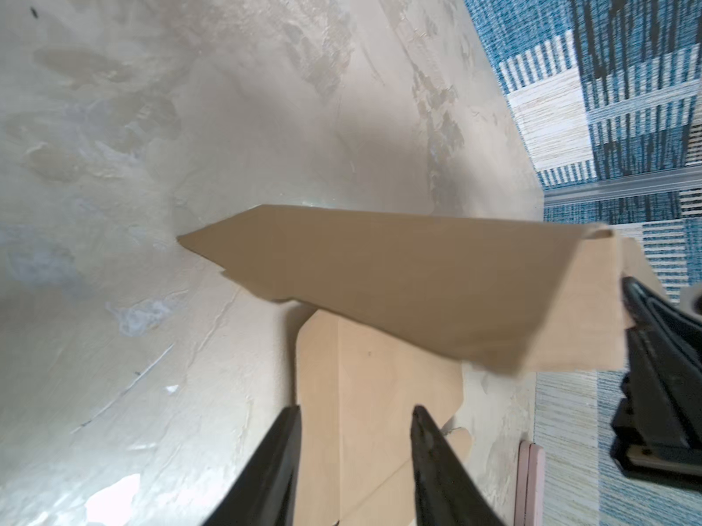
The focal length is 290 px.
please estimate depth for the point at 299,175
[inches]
7.4 inches
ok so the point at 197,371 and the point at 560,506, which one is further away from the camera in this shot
the point at 560,506
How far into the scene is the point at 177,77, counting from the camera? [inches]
5.5 inches
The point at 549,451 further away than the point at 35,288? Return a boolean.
true
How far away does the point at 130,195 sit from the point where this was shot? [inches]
5.0 inches
